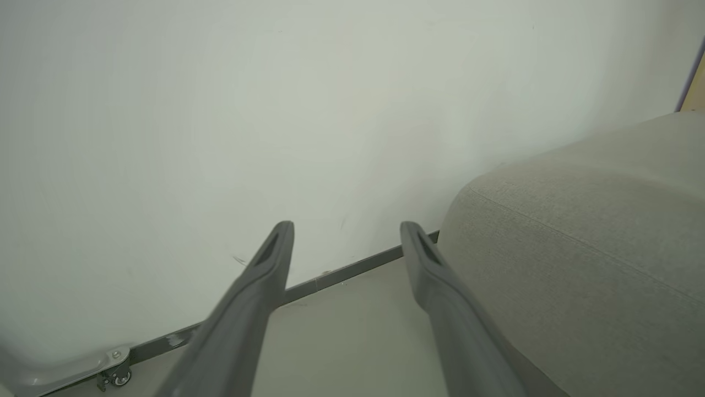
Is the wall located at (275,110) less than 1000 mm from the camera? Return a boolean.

True

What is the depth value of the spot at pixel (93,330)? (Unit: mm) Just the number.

547

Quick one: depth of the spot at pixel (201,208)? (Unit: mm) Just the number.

553

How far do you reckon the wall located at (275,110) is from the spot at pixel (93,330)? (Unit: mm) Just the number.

606

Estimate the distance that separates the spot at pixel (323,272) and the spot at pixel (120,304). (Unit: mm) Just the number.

459

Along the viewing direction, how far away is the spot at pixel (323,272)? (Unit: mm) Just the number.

757

